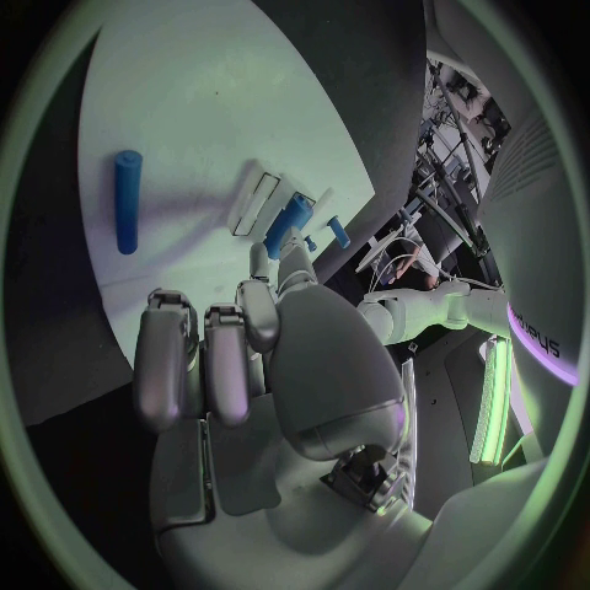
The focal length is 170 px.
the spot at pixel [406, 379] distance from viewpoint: 2.219 m
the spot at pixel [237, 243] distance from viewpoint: 0.171 m
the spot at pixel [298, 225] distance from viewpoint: 0.150 m
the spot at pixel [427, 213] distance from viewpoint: 1.083 m
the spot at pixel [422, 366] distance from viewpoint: 2.145 m
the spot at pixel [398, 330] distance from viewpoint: 0.346 m
